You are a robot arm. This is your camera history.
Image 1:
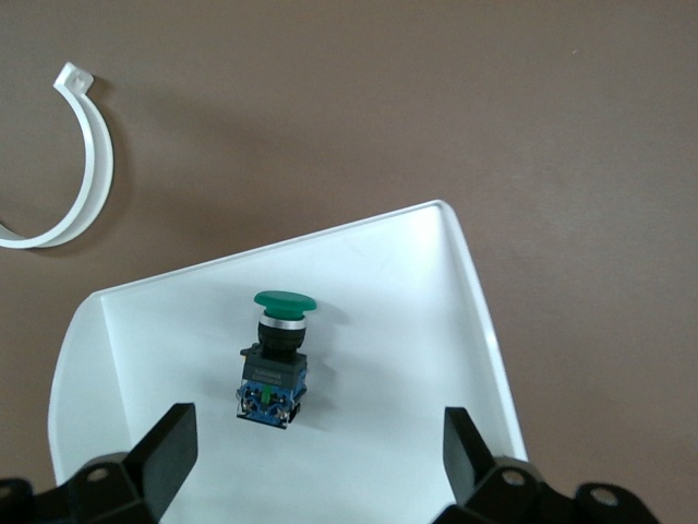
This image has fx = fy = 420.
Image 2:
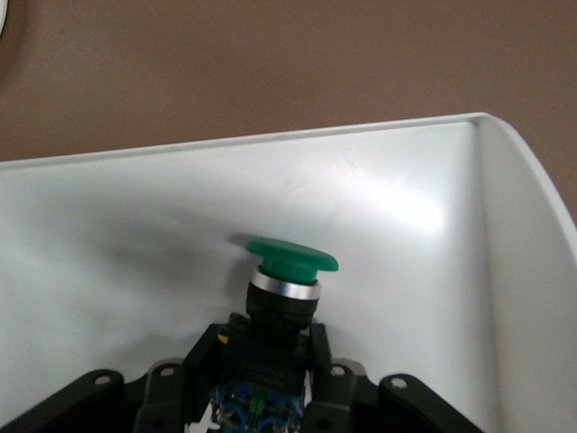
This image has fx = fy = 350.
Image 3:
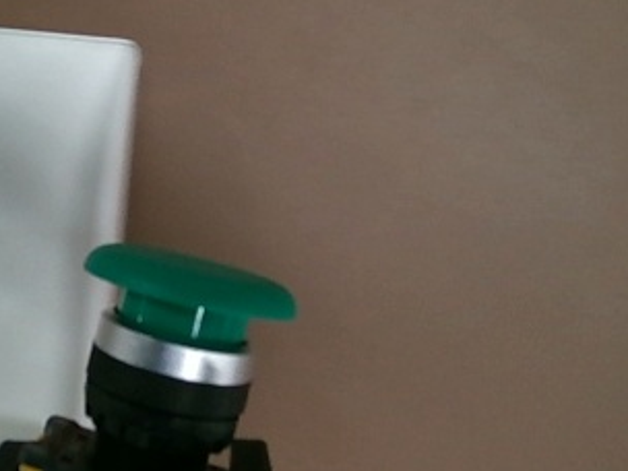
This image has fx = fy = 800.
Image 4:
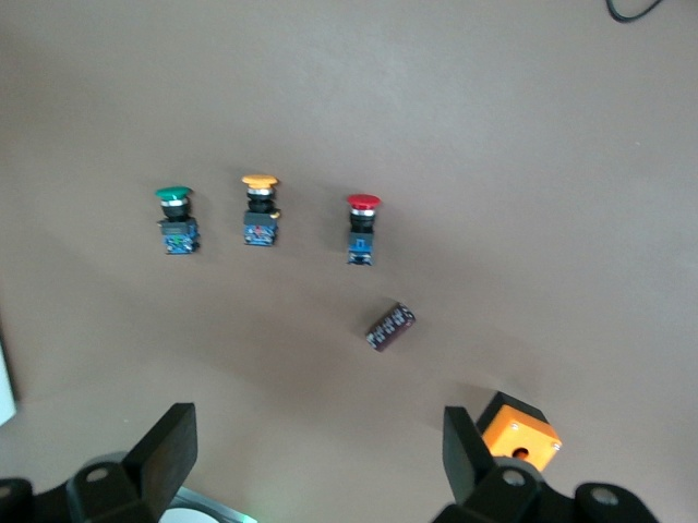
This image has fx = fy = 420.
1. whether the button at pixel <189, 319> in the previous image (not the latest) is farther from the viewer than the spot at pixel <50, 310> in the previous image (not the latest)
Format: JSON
{"value": false}
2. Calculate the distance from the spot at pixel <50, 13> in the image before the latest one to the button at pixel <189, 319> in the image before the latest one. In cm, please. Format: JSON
{"value_cm": 38.4}
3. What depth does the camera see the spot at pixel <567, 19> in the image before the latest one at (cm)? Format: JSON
{"value_cm": 48.5}
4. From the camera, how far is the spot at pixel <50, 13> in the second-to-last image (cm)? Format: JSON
{"value_cm": 46.3}
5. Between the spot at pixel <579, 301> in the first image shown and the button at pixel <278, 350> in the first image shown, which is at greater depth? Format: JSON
{"value": "spot at pixel <579, 301> in the first image shown"}
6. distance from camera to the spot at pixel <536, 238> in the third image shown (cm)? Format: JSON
{"value_cm": 50.6}
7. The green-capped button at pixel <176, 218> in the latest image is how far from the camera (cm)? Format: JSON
{"value_cm": 49.9}
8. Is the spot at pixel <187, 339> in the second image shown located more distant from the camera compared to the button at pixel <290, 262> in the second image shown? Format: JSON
{"value": true}
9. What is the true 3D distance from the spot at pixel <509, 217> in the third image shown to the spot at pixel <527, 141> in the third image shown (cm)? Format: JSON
{"value_cm": 4.7}
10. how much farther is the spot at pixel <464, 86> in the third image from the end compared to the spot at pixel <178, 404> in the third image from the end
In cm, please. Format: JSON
{"value_cm": 12.9}
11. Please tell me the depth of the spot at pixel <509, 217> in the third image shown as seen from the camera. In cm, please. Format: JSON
{"value_cm": 50.3}
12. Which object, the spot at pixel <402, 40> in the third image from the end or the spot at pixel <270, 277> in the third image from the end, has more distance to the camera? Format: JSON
{"value": "spot at pixel <402, 40> in the third image from the end"}
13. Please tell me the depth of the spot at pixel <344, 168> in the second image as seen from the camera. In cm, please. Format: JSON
{"value_cm": 16.7}
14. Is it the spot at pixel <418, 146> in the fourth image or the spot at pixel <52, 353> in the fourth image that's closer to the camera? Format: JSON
{"value": "spot at pixel <418, 146> in the fourth image"}
